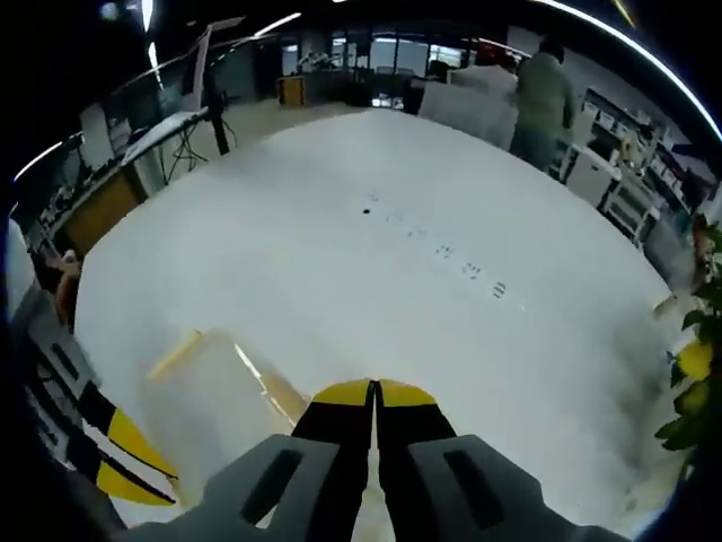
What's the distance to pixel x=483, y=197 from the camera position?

15.6in.

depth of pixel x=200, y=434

5.5in.

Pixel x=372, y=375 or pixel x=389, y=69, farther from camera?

Pixel x=389, y=69.

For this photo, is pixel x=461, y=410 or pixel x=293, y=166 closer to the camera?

Pixel x=461, y=410.

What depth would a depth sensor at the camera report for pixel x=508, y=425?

6.4in.

